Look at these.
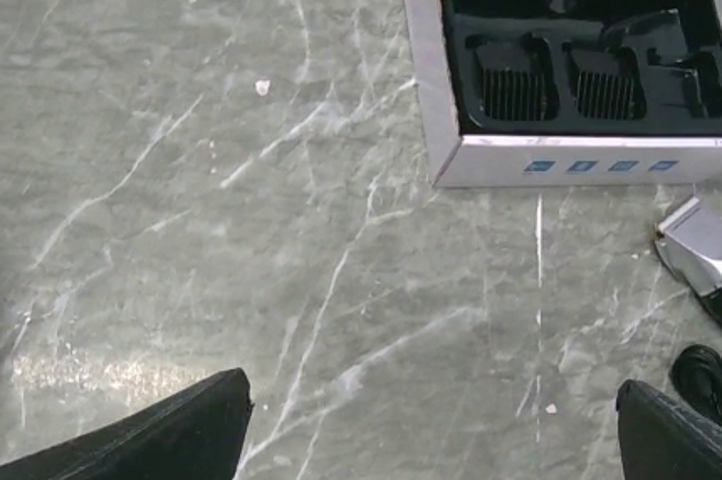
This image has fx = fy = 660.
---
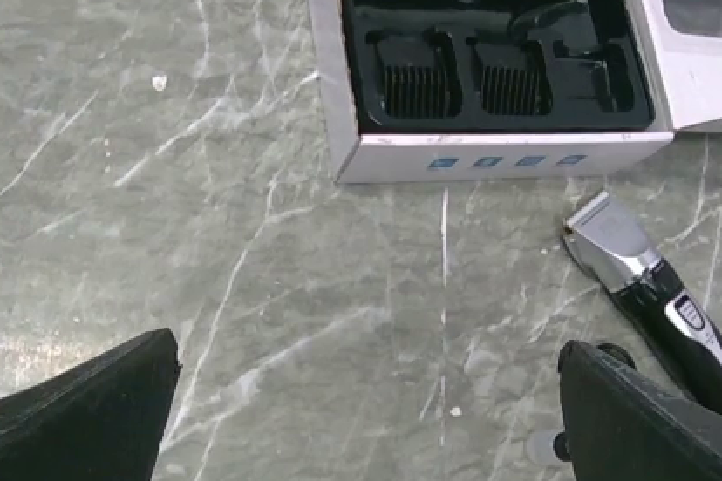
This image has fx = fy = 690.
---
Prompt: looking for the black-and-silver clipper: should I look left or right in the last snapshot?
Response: Right.

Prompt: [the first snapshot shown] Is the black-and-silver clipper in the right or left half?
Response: Right.

